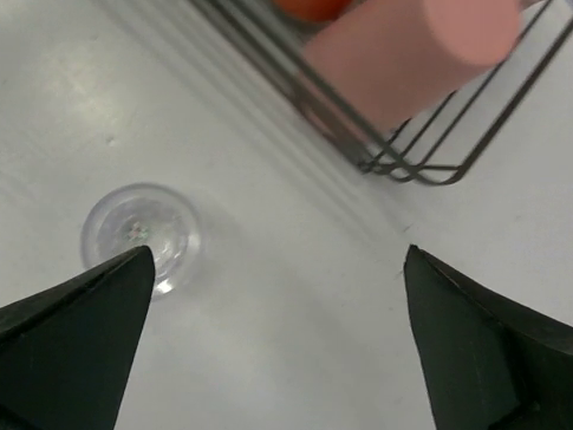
point (x=494, y=90) z distance from camera ... 417 mm.
point (x=168, y=267) z distance from camera ... 321 mm.
dist point (x=494, y=90) to point (x=320, y=47) ... 205 mm.
